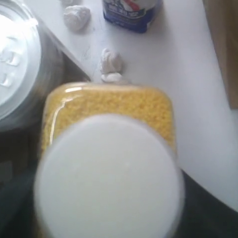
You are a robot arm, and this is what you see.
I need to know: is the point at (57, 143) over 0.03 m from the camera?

Yes

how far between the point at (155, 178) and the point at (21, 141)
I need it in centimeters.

About 15.6 cm

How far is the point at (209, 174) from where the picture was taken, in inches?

About 8.7 in

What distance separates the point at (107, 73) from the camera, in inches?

About 8.9 in

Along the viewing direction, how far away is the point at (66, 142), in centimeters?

About 7.3 cm

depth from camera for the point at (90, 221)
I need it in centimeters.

About 6.4 cm

